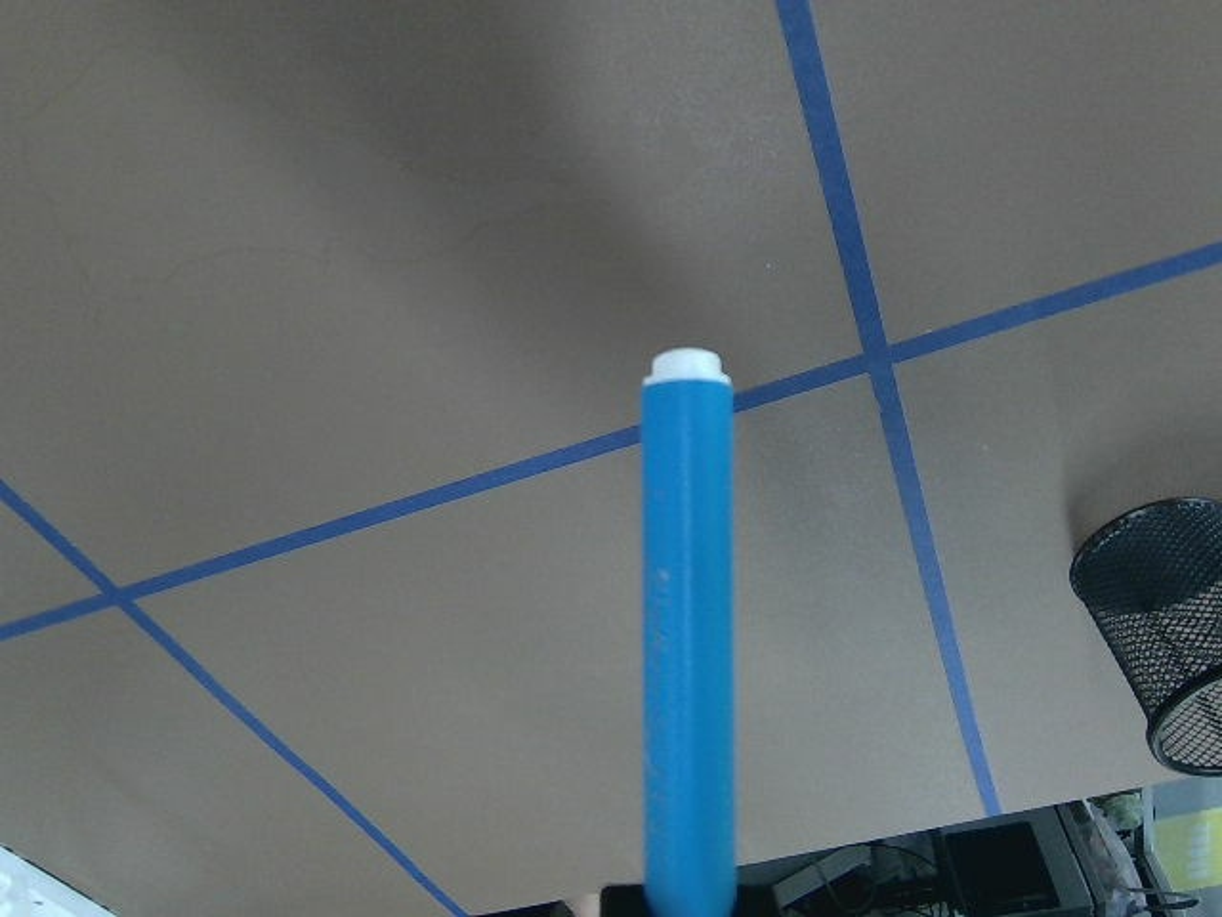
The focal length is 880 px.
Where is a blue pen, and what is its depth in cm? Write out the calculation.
Pixel: (690, 396)
Endpoints: (645, 632), (733, 632)
Size in pixels = 733 − 645 = 88 px
True size ≈ 1.3 cm
Depth = focal length × true size / size in pixels = 880 × 1.3 / 88 = 13.0 cm
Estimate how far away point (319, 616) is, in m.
0.477
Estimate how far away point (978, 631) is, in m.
0.488
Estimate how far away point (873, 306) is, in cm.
35.8
